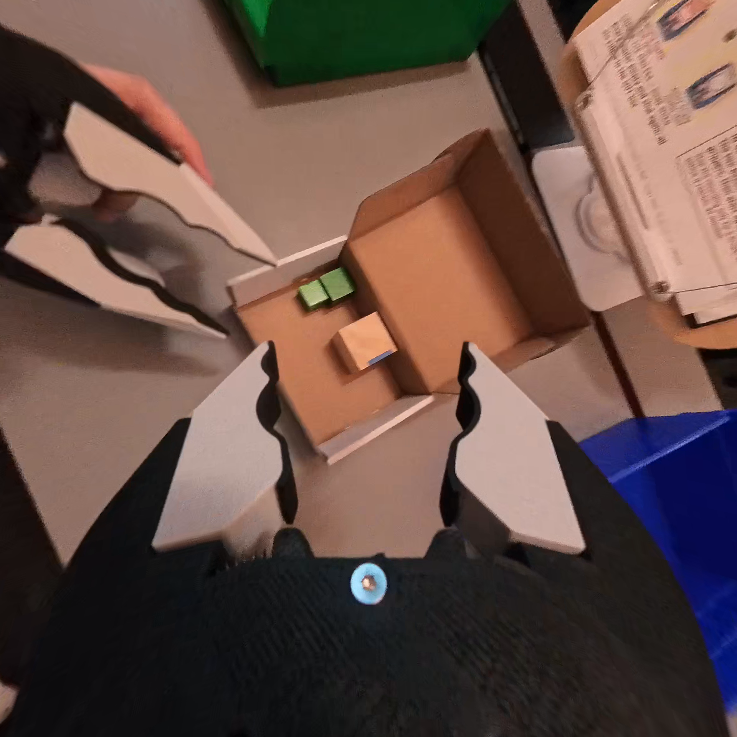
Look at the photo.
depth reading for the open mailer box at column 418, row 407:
25.7 centimeters.
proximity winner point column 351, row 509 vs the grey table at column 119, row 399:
The grey table at column 119, row 399.
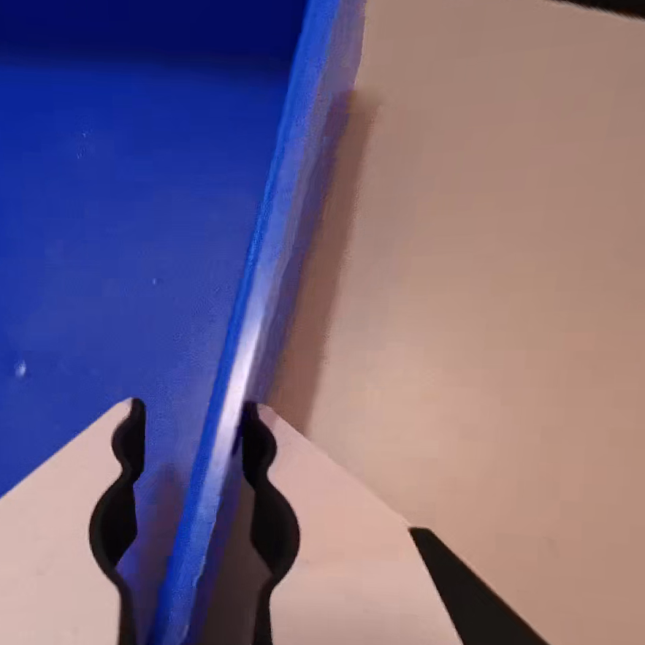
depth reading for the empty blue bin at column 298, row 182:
12.3 centimeters.
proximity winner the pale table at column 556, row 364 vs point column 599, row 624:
Point column 599, row 624.
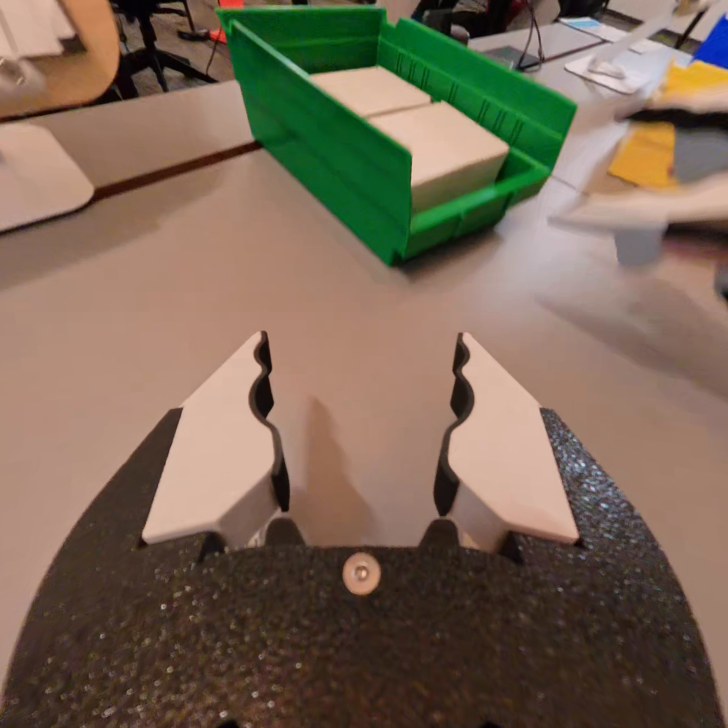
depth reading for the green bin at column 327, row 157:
26.9 centimeters.
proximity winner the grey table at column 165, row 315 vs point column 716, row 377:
The grey table at column 165, row 315.
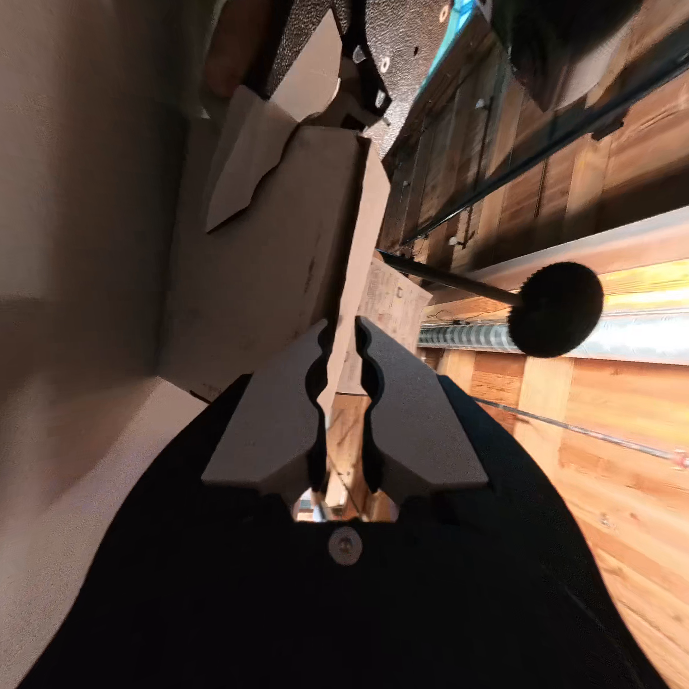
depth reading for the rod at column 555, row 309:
118.2 centimeters.
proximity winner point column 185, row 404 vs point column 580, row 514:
Point column 185, row 404.
